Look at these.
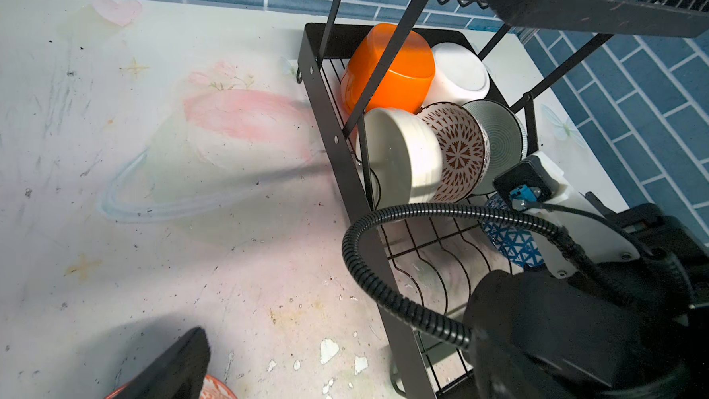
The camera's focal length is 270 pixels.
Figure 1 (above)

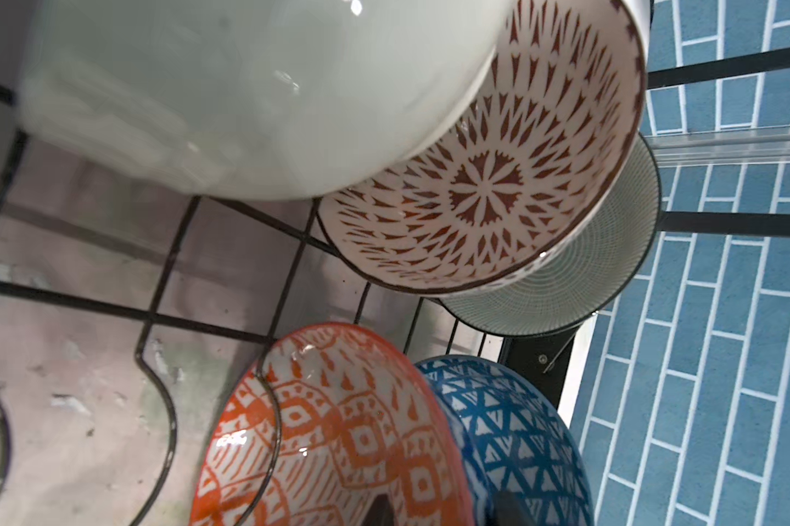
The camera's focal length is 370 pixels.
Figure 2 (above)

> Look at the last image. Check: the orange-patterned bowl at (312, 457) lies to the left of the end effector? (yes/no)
yes
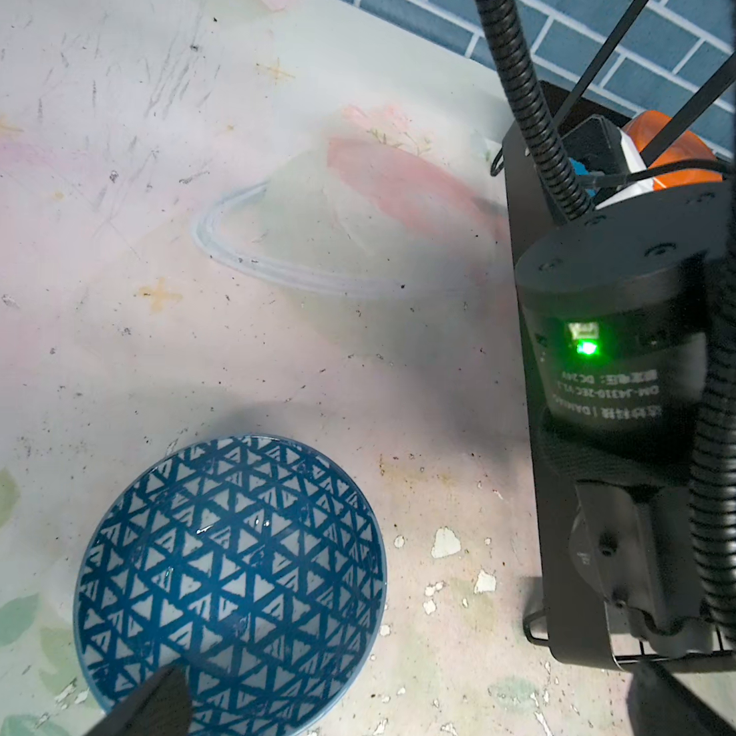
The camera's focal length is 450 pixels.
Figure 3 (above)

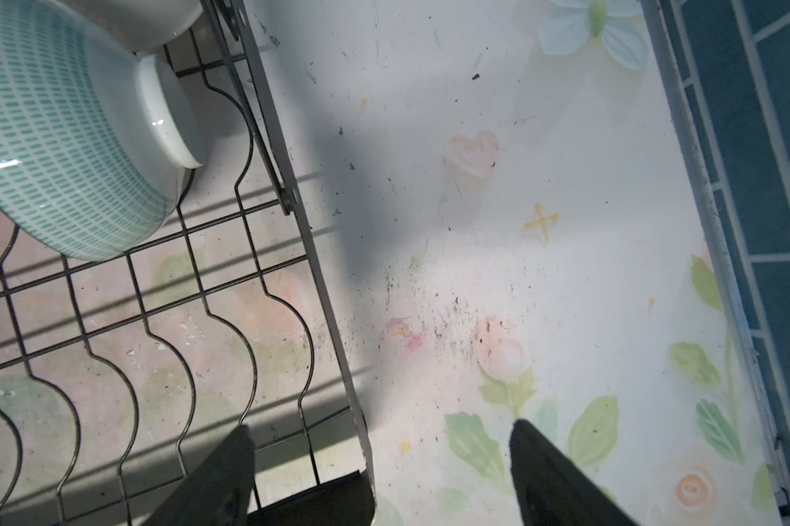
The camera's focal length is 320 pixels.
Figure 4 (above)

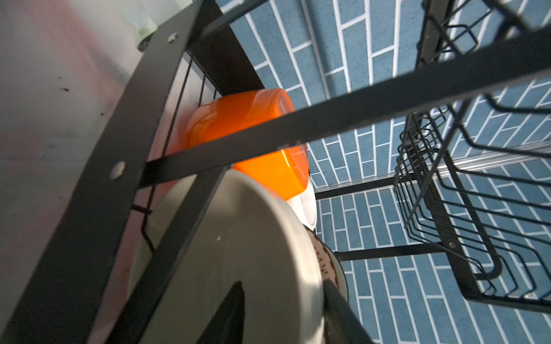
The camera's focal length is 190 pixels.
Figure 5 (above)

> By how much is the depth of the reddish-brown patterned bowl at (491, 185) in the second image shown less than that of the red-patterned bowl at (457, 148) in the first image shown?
5.3 in
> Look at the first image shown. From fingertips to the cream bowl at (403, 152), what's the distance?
6.8 in
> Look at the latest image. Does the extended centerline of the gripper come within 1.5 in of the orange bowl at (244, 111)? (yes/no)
no
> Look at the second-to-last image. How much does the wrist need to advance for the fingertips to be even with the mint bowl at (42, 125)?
2.4 in
